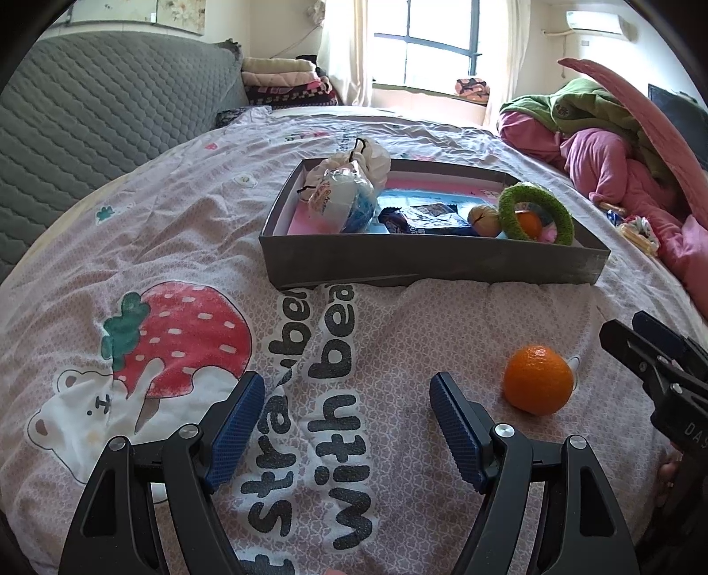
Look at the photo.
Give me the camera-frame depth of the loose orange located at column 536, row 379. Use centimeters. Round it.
10 centimeters
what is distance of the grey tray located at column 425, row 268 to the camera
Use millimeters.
170 millimeters
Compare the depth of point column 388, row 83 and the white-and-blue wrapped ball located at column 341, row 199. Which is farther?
point column 388, row 83
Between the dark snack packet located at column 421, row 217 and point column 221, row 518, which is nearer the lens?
point column 221, row 518
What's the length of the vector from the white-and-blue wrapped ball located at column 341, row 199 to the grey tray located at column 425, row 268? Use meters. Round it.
0.07 meters
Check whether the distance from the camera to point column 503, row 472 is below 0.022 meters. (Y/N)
N
